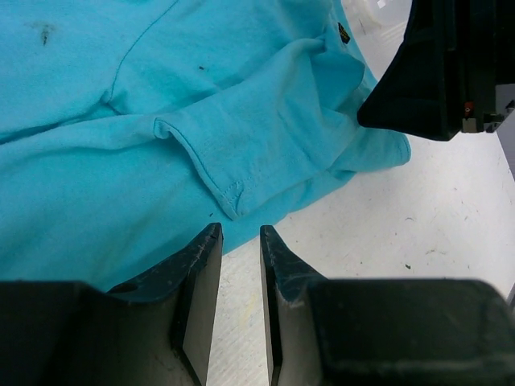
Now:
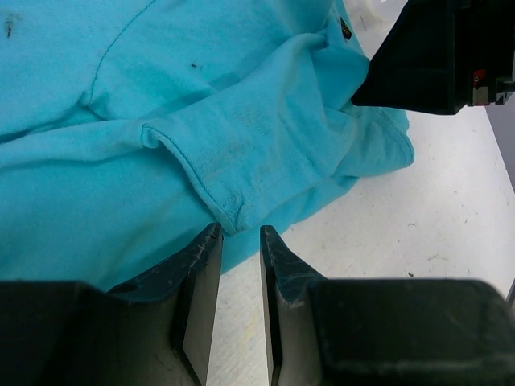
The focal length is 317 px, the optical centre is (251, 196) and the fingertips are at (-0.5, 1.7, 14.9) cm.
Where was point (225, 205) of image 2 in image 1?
[227, 191]
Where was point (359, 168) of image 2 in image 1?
[356, 163]
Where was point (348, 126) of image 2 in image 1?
[343, 124]
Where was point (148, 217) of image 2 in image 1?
[158, 200]
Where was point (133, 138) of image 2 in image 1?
[147, 130]
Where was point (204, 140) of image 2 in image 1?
[209, 132]
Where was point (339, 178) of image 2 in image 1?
[336, 171]
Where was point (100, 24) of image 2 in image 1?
[120, 32]
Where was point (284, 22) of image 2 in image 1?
[285, 29]
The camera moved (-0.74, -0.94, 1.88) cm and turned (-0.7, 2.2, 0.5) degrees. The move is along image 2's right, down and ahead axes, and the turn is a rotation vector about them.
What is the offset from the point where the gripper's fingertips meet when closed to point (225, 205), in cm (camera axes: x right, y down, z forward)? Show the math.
In image 1: (227, 191)
Lens distortion: small
Corrected for the turn = (227, 191) rotated by (0.7, -2.2, -0.5) degrees = (215, 187)
Disparity in y = 187 − 205 = -18 px
Pixels from centre = 187 − 196 = -9 px
Depth = (focal length × move down − pixels from centre × move ahead) ÷ disparity = (317 × (-0.94) − (-9) × 1.88) ÷ (-18) = (-297.98 − (-16.92)) ÷ (-18) = -281.06 ÷ (-18) = 15.6 cm
Right of the camera = (x − centre x) × depth ÷ focal length = (225 − 251) × 15.6 ÷ 317 = -1.3 cm
Down from the camera = (y − centre y) × depth ÷ focal length = (205 − 196) × 15.6 ÷ 317 = 0.4 cm
From the fingertips = (right, down, depth) − fingertips = (-1.3, 0.4, 15.6) − (-0.5, 1.7, 14.9) = (-0.8, -1.3, 0.7) cm
If I closed now, would that point be between the fingertips? maybe
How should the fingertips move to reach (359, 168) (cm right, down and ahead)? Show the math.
In image 1: (356, 163)
Lens distortion: small
Corrected for the turn = (356, 163) rotated by (0.7, -2.2, -0.5) degrees = (342, 159)
Disparity in x = 342 − 359 = -17 px
Pixels from centre = 342 − 251 = 91 px
Depth = (focal length × move right − pixels from centre × move ahead) ÷ disparity = (317 × (-0.74) − 91 × 1.88) ÷ (-17) = (-234.58 − 171.08) ÷ (-17) = -405.66 ÷ (-17) = 23.9 cm
Right of the camera = (x − centre x) × depth ÷ focal length = (359 − 251) × 23.9 ÷ 317 = 8.1 cm
Down from the camera = (y − centre y) × depth ÷ focal length = (168 − 196) × 23.9 ÷ 317 = -2.1 cm
From the fingertips = (right, down, depth) − fingertips = (8.1, -2.1, 23.9) − (-0.5, 1.7, 14.9) = (8.6, -3.8, 9.0) cm
If I closed now, would that point be between the fingertips? no
